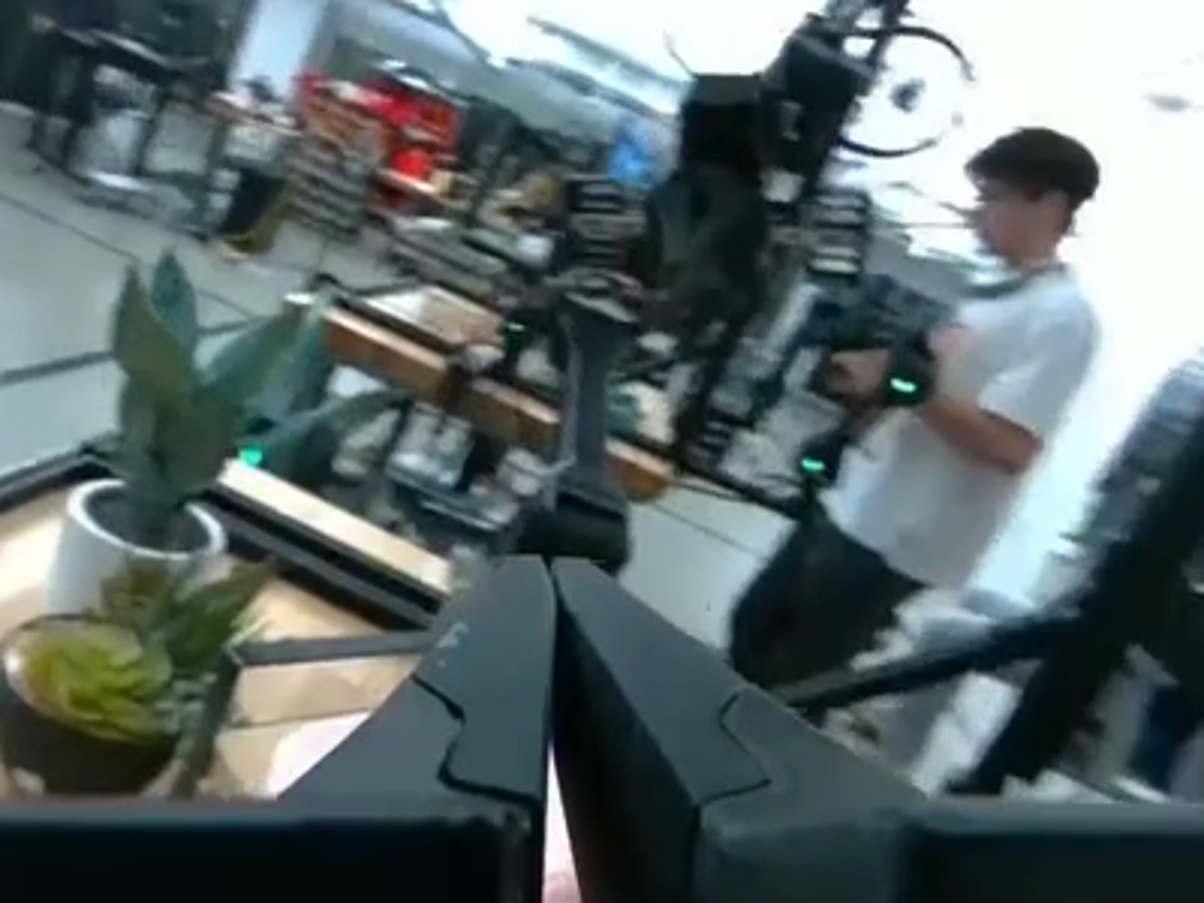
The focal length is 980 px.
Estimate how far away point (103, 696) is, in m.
0.443
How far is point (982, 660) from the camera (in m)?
0.699
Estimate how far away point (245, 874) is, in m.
0.035
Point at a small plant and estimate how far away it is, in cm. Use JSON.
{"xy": [185, 404], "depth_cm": 55.9}
